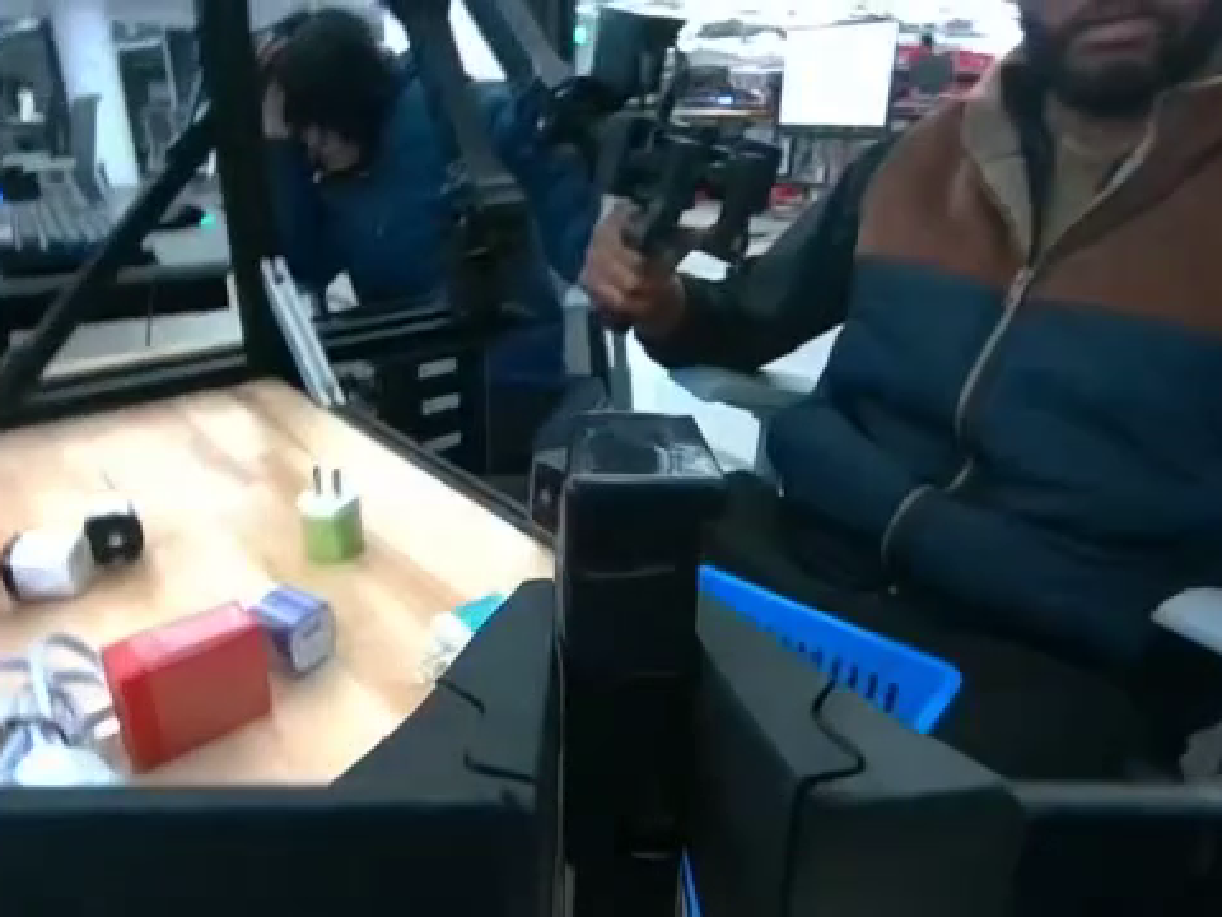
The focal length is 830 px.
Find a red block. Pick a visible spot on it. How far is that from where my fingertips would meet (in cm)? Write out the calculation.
Where the fingertips would meet: pixel (616, 610), depth ≈ 11.0 cm
Red block: pixel (189, 686), depth ≈ 32.3 cm
Forward = object depth - fingertip depth = 32.3 - 11.0 = 21.3 cm
Right of the fingertips ≈ -14.8 cm
Down from the fingertips ≈ 6.7 cm
Distance = √(forward² + right² + down²) = √(21.3² + (-14.8)² + 6.7²) = 26.8 cm
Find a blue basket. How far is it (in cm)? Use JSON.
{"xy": [892, 673], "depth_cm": 29.3}
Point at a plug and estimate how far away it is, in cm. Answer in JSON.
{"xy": [332, 508], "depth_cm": 46.3}
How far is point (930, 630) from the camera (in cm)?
64.6
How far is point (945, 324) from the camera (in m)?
0.635
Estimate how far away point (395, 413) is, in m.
0.822
